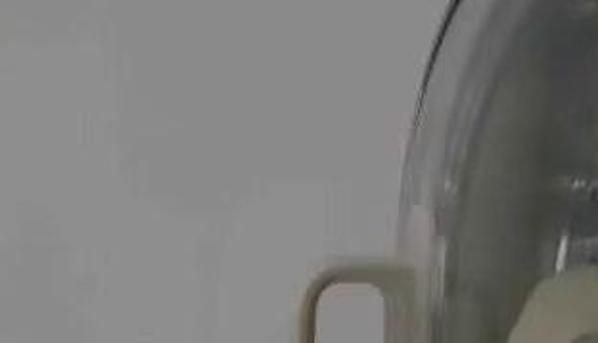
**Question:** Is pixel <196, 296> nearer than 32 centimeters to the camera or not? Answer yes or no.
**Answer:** no

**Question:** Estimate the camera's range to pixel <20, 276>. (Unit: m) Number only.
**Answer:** 0.499

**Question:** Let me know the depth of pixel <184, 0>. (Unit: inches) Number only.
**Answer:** 20.5

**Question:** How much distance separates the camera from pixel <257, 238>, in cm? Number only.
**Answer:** 52.0

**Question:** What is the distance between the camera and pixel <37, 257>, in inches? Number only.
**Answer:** 19.7

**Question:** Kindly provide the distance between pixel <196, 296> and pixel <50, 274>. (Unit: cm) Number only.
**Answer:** 12.1

